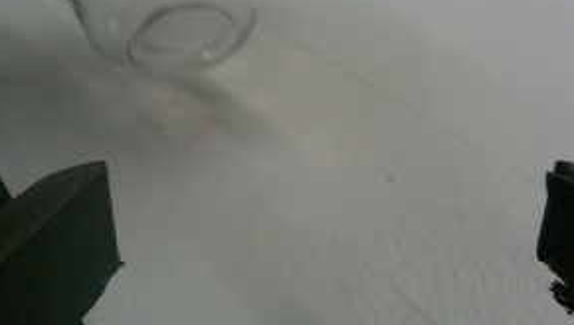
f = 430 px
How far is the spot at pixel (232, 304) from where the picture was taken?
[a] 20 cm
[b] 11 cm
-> a
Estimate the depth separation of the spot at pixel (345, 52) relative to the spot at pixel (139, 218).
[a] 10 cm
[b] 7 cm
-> b
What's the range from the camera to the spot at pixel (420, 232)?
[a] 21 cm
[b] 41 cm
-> a
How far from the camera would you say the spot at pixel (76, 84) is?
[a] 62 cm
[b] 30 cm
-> b
